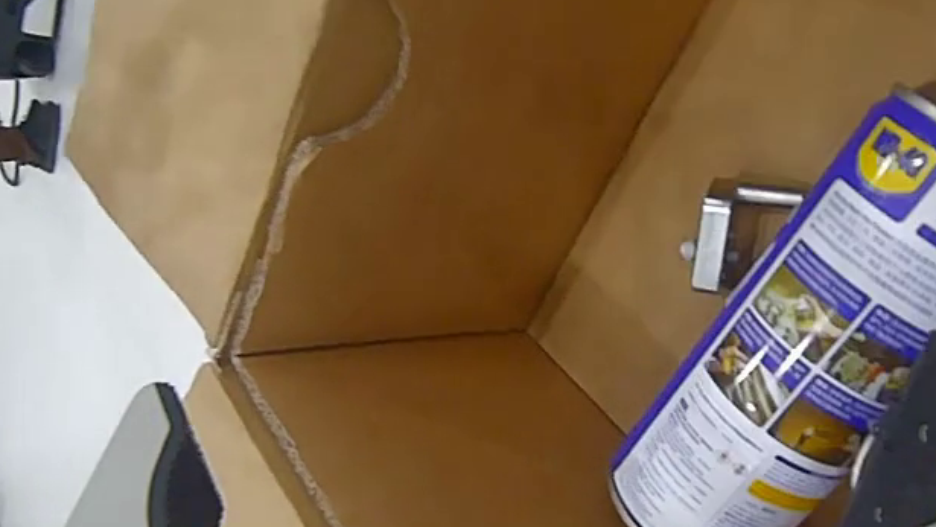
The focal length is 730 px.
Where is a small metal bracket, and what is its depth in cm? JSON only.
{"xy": [720, 256], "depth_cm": 26.7}
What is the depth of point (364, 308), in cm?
27.8
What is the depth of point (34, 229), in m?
2.568
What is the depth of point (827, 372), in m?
0.204
